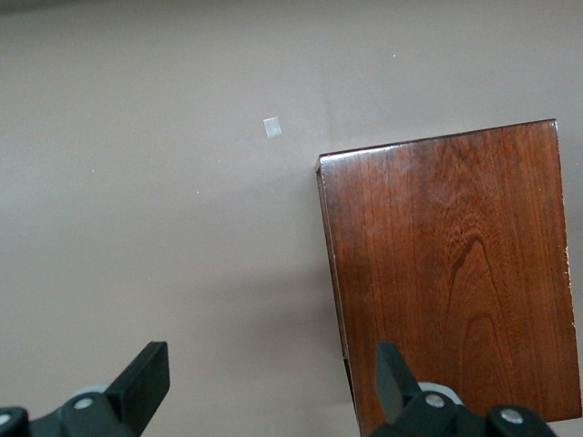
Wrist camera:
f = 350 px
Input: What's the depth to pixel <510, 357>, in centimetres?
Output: 40.5
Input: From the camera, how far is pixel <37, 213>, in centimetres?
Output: 60.6
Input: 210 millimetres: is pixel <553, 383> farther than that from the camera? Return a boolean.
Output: True
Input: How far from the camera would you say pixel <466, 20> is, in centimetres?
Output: 55.8
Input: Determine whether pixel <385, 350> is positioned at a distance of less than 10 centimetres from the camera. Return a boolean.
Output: False
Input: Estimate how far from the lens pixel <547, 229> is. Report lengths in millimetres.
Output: 386
